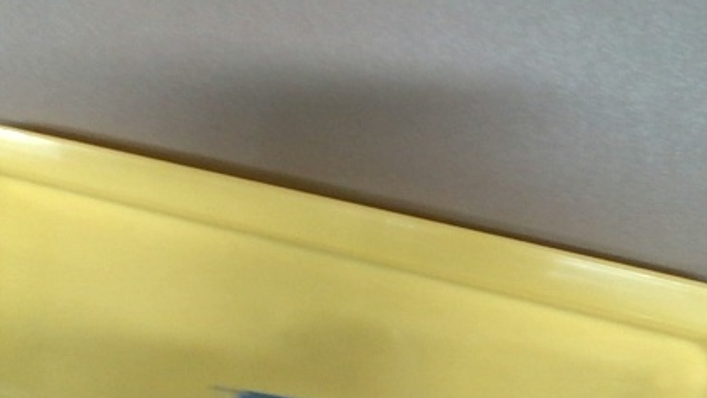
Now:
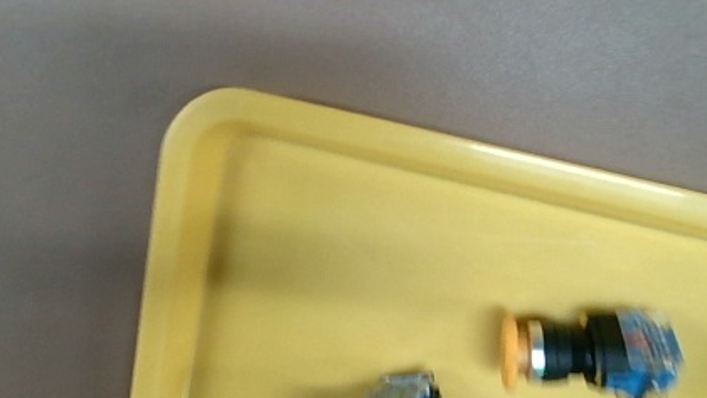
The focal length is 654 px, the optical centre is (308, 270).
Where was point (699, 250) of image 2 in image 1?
[567, 326]
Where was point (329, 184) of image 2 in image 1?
[78, 234]
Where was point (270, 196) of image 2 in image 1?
[11, 249]
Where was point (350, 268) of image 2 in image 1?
[116, 344]
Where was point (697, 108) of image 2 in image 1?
[542, 125]
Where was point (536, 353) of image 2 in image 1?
out of view
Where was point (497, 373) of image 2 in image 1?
out of view
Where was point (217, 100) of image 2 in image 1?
out of view
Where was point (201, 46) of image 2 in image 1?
out of view
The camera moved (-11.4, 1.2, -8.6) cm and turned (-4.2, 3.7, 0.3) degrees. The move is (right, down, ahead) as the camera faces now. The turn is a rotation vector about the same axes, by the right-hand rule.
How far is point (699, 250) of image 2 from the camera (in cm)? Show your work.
Match in image 1: (567, 326)
Lens distortion: small
With the camera's turn undone = (567, 326) rotated by (4.2, -3.7, -0.3) degrees = (519, 276)
Parallax in x = 519 − 699 = -180 px
Pixels from centre = 519 − 308 = 211 px
Depth = (focal length × move right − pixels from centre × move ahead) / parallax = (654 × (-11.4) − 211 × (-8.6)) / (-180) = (-7455.6 − (-1814.6)) / (-180) = -5641 / (-180) = 31.3 cm
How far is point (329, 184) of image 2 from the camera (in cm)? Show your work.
Match in image 1: (78, 234)
Lens distortion: small
With the camera's turn undone = (78, 234) rotated by (4.2, -3.7, -0.3) degrees = (27, 185)
Parallax in x = 27 − 329 = -302 px
Pixels from centre = 27 − 308 = -281 px
Depth = (focal length × move right − pixels from centre × move ahead) / parallax = (654 × (-11.4) − (-281) × (-8.6)) / (-302) = (-7455.6 − 2416.6) / (-302) = -9872.2 / (-302) = 32.7 cm
